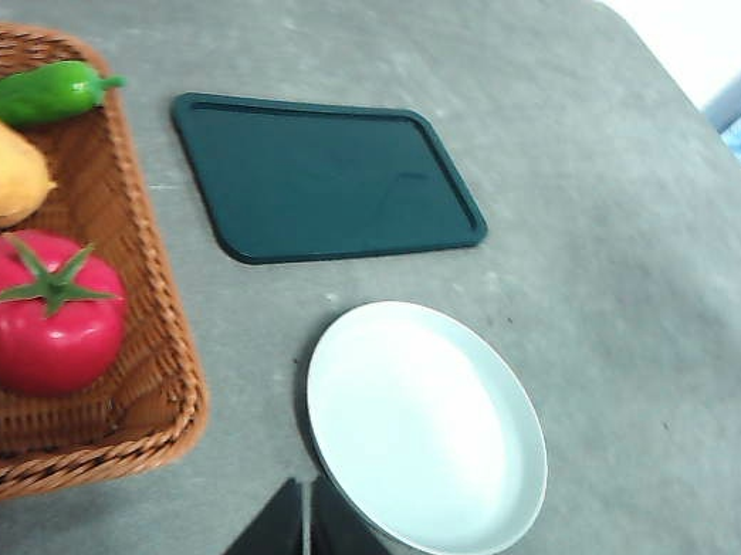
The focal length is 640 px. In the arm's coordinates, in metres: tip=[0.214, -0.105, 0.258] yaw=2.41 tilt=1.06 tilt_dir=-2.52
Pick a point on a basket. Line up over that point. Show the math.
Basket: pixel (148, 427)
Spot straight below the gripper: below the image
Offset right in the image: about -0.015 m
Offset up in the image: about 0.118 m
Image right, in the arm's axes = (cos(yaw), sin(yaw)) = (cos(2.41), sin(2.41)) = (-0.744, 0.668)
Image up, in the arm's axes = (-sin(yaw), cos(yaw)) = (-0.668, -0.744)
Move = offset right * image right + offset up * image up = -0.015 * (-0.744, 0.668) + 0.118 * (-0.668, -0.744) = (-0.068, -0.098) m
Target = tip + move = (0.214, -0.105) + (-0.068, -0.098) = (0.146, -0.203) m
Length of the move = sqrt((-0.068)^2 + (-0.098)^2) = 0.119 m
Lined up to begin with (within 0.02 m)? 0.119 >= 0.02, so no
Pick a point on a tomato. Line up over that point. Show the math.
Tomato: pixel (43, 314)
Spot straight below the gripper: below the image
Offset right in the image: about -0.075 m
Offset up in the image: about 0.142 m
Image right, in the arm's axes = (cos(yaw), sin(yaw)) = (cos(2.41), sin(2.41)) = (-0.744, 0.668)
Image up, in the arm's axes = (-sin(yaw), cos(yaw)) = (-0.668, -0.744)
Move = offset right * image right + offset up * image up = -0.075 * (-0.744, 0.668) + 0.142 * (-0.668, -0.744) = (-0.039, -0.156) m
Target = tip + move = (0.214, -0.105) + (-0.039, -0.156) = (0.175, -0.261) m
Length of the move = sqrt((-0.039)^2 + (-0.156)^2) = 0.161 m
Lined up to begin with (within 0.02 m)? 0.161 >= 0.02, so no
